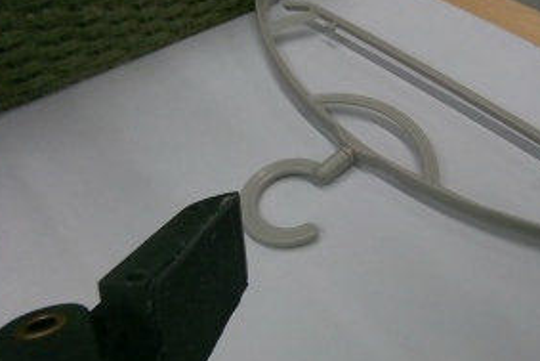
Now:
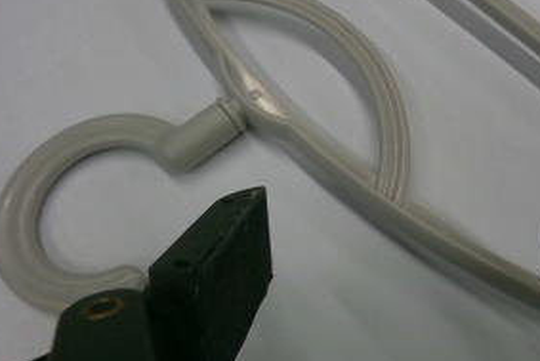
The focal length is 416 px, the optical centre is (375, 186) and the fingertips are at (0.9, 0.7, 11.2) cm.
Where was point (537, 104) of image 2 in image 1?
[499, 143]
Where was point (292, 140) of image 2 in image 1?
[380, 166]
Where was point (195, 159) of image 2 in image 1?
[332, 177]
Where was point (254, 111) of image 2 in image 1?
[360, 152]
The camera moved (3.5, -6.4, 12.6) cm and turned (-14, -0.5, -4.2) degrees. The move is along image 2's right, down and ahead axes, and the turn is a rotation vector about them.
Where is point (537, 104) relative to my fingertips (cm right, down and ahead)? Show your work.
In image 1: (499, 143)
Lens distortion: small
Without the rotation = (499, 143) rotated by (14, 0.5, 4.2) degrees = (517, 45)
Parallax in y = 45 - 104 = -59 px
Pixels from centre = 45 - 186 = -141 px
Depth = (focal length × move down - pixels from centre × move ahead) / parallax = (416 × (-6.4) - (-141) × 12.6) / (-59) = (-2662.4 - (-1776.6)) / (-59) = -885.8 / (-59) = 15.0 cm
Right of the camera = (x - centre x) × depth / focal length = (537 - 375) × 15.0 / 416 = 5.8 cm
Down from the camera = (y - centre y) × depth / focal length = (104 - 186) × 15.0 / 416 = -3.0 cm
Offset = (right, down, depth) - fingertips = (5.8, -3.0, 15.0) - (0.9, 0.7, 11.2) = (4.9, -3.7, 3.8) cm
If I closed now, would that point be between the fingertips? no
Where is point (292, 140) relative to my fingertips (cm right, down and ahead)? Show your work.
In image 1: (380, 166)
Lens distortion: small
Without the rotation = (380, 166) rotated by (14, 0.5, 4.2) degrees = (389, 61)
Parallax in x = 389 - 292 = 97 px
Pixels from centre = 389 - 375 = 14 px
Depth = (focal length × move right - pixels from centre × move ahead) / parallax = (416 × 3.5 - 14 × 12.6) / 97 = (1456 - 176.4) / 97 = 1279.6 / 97 = 13.2 cm
Right of the camera = (x - centre x) × depth / focal length = (292 - 375) × 13.2 / 416 = -2.6 cm
Down from the camera = (y - centre y) × depth / focal length = (140 - 186) × 13.2 / 416 = -1.5 cm
Offset = (right, down, depth) - fingertips = (-2.6, -1.5, 13.2) - (0.9, 0.7, 11.2) = (-3.5, -2.2, 2.0) cm
If I closed now, would that point be between the fingertips? no
